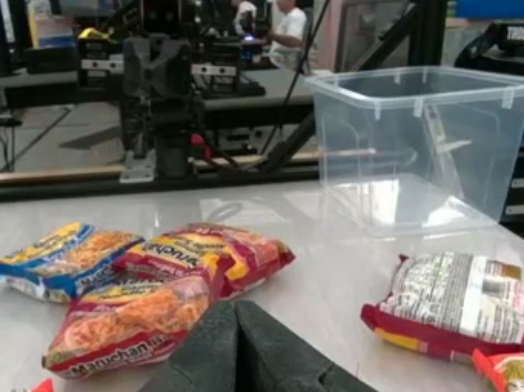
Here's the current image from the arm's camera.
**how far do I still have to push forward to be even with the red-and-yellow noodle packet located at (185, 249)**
332 millimetres.

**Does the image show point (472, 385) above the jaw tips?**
No.

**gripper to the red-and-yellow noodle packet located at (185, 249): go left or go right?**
Left.

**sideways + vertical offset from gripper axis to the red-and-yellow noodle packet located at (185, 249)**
17 millimetres left, then 105 millimetres down.

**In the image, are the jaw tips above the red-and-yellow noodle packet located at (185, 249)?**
No.

